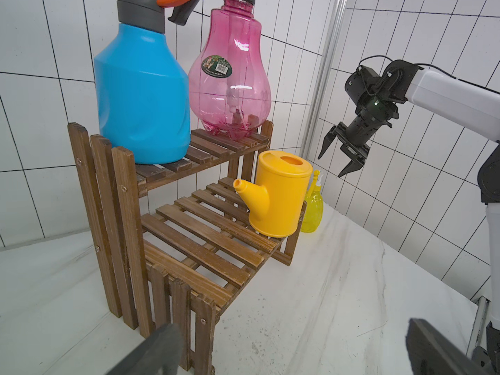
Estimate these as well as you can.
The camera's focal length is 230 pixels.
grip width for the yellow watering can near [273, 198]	12.0 centimeters.
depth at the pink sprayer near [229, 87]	34.6 centimeters.
